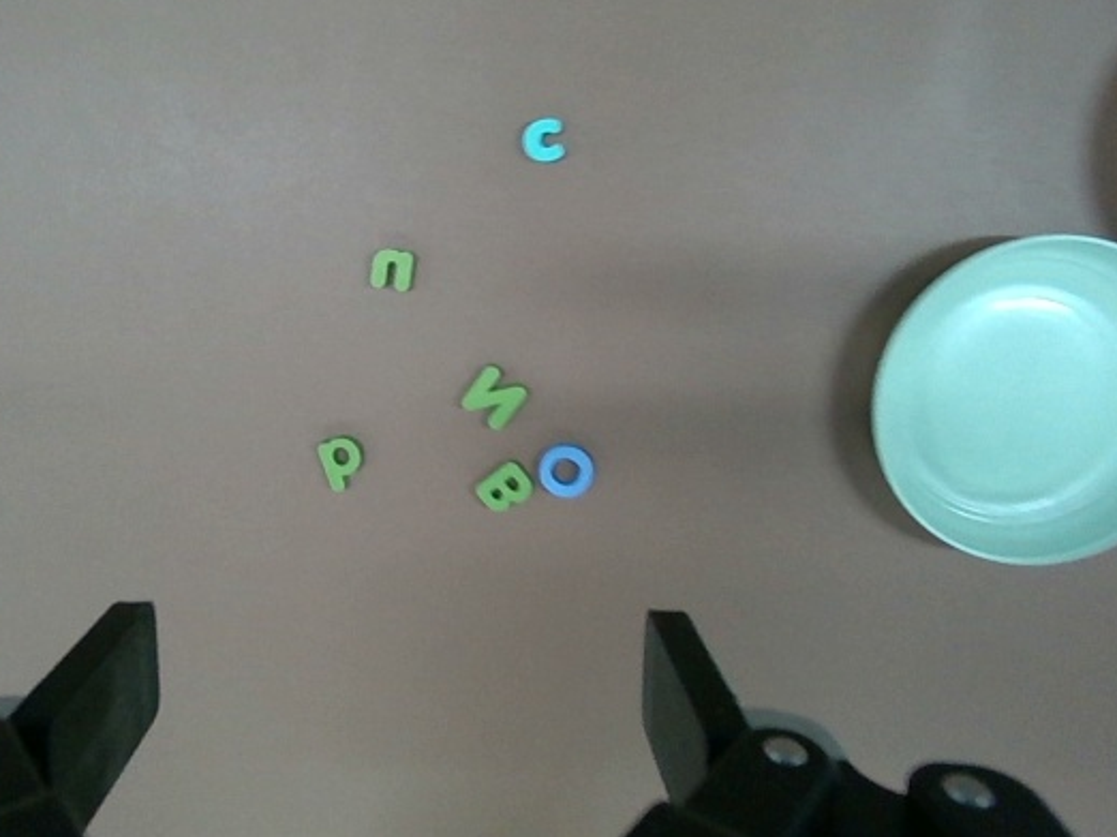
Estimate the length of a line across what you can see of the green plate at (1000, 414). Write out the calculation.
Actual size: about 19.3 cm
Opposite edges: (1002, 245), (1002, 561)
Apparent size = 561 - 245 = 316 px
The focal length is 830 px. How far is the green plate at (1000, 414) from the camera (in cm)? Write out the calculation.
Distance = focal length * actual size / apparent size = 830 * 19.3 / 316 = 50.7 cm
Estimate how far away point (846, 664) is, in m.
0.54
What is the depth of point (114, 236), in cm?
50.7
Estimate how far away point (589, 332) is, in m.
0.51
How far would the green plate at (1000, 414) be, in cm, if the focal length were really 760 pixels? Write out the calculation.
Distance = focal length * actual size / apparent size = 760 * 19.3 / 316 = 46.4 cm
